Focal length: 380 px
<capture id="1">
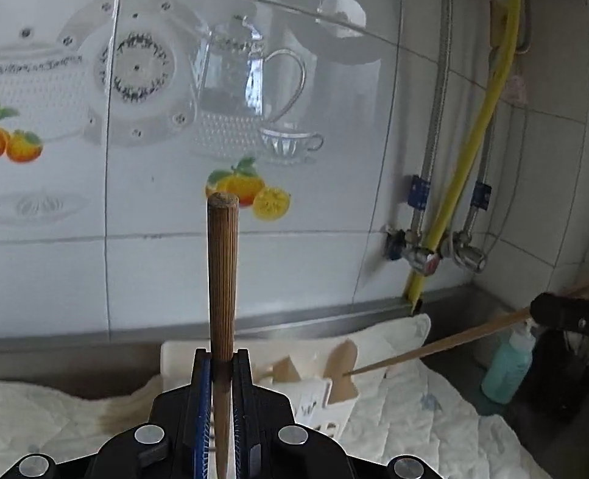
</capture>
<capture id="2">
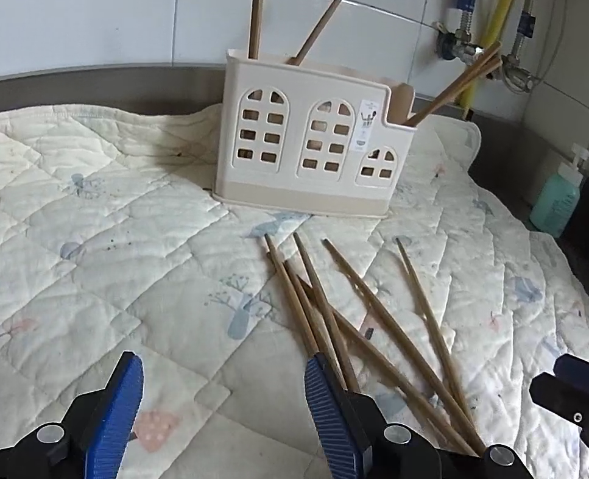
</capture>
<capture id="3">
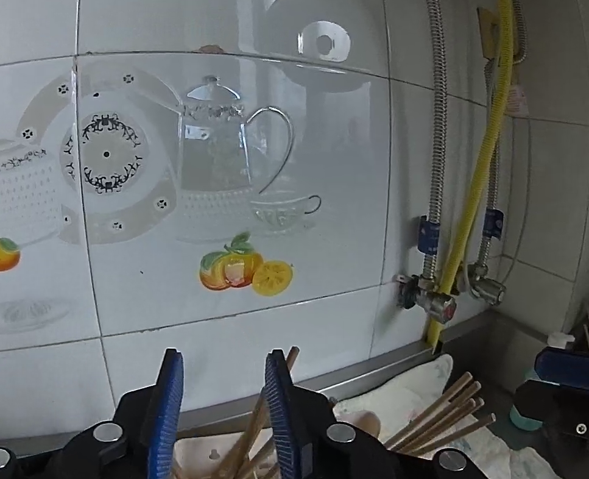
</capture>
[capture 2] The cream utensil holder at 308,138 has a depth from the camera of 338mm.
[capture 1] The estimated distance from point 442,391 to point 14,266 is 607mm.
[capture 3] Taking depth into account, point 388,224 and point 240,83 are 241mm apart.
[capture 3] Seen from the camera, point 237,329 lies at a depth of 374mm.
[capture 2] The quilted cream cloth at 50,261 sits 245mm from the camera.
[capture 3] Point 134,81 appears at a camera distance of 270mm.
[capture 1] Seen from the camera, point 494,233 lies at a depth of 659mm.
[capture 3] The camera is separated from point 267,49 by 324mm.
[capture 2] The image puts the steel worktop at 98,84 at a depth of 336mm.
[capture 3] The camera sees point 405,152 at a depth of 441mm.
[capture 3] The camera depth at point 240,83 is 318mm.
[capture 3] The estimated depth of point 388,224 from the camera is 450mm.
